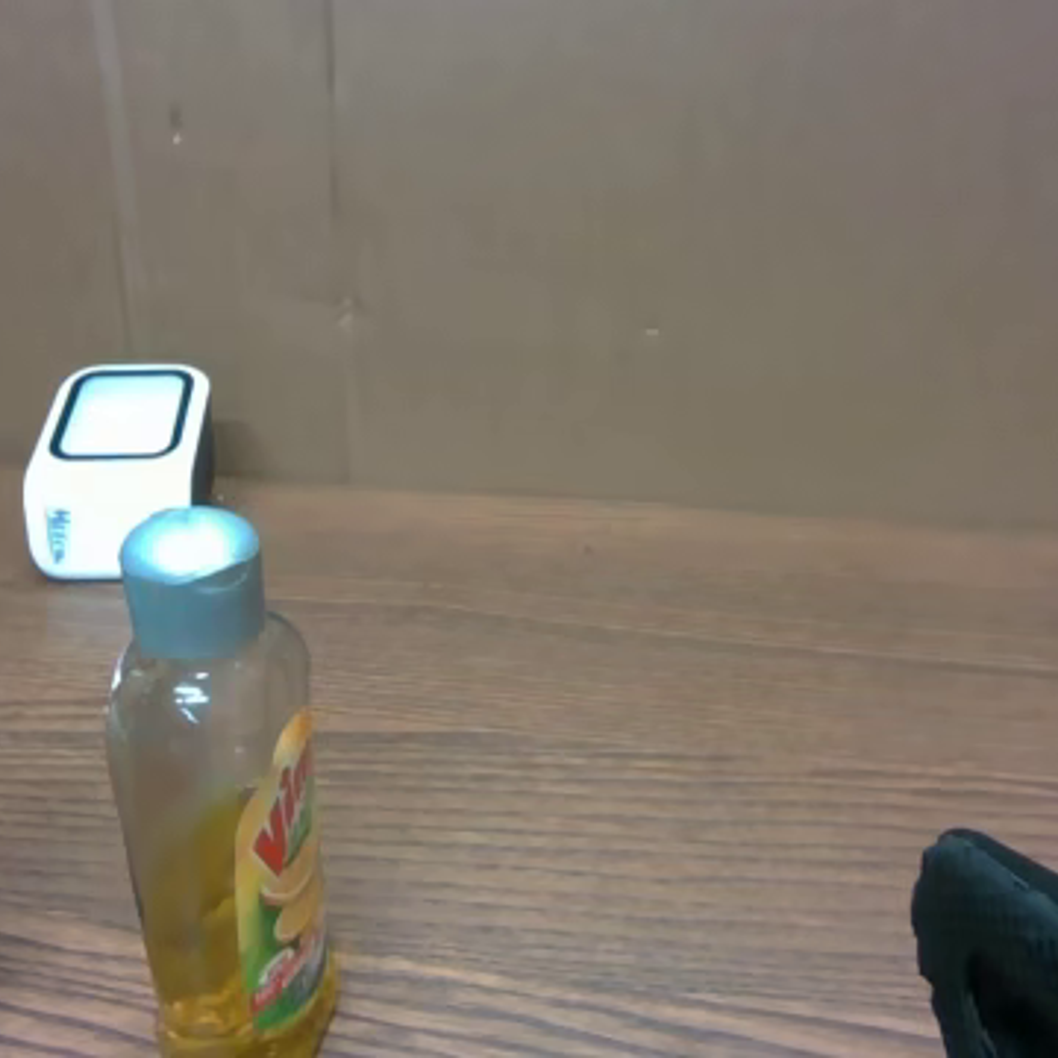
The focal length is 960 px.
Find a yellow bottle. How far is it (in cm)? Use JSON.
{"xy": [207, 721], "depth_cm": 21.5}
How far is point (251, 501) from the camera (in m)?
0.624
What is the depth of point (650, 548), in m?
0.564
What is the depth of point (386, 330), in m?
0.608
